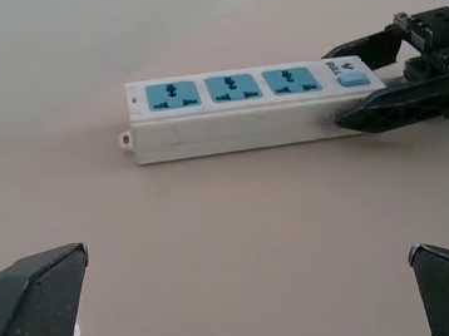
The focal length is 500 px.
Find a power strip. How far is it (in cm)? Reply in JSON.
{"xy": [241, 109], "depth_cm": 32.4}
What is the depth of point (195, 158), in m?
0.339
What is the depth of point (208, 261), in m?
0.274
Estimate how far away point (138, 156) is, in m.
0.330
